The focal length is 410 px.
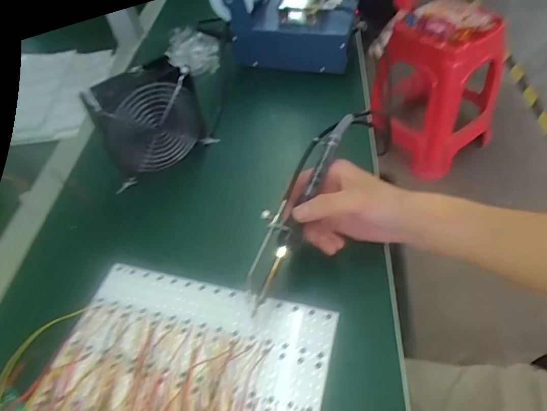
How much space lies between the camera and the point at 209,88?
2.325ft

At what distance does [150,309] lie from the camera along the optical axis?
399 mm

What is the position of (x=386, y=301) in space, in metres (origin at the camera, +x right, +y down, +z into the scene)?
(0.108, 0.091, 0.388)

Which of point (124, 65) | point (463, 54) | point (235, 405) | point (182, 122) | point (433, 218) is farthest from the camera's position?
point (463, 54)

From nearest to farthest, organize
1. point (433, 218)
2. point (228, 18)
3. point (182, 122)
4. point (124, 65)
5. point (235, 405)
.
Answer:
point (235, 405) < point (433, 218) < point (182, 122) < point (228, 18) < point (124, 65)

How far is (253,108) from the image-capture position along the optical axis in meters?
0.754

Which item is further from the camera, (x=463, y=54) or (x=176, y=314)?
(x=463, y=54)

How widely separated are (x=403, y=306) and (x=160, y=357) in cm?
97.3

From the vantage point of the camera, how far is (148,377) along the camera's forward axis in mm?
353

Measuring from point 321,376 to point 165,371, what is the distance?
0.445ft

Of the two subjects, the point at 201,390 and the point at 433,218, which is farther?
the point at 433,218

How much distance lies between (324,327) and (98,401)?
8.06 inches

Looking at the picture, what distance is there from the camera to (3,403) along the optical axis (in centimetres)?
33.7

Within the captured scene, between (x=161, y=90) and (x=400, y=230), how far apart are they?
0.299 metres

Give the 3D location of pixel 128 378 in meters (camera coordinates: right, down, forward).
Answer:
(-0.126, 0.150, 0.354)

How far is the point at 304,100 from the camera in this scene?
2.329 feet

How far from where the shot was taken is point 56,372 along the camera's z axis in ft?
1.185

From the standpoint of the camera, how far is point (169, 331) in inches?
15.01

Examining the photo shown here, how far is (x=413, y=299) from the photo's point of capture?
3.885 ft

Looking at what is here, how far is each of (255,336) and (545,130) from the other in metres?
1.962

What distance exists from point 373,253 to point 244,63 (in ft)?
1.325

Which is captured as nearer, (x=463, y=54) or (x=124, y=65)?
(x=124, y=65)

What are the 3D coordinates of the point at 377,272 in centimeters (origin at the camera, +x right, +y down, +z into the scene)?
(10.1, 6.5, 39.5)
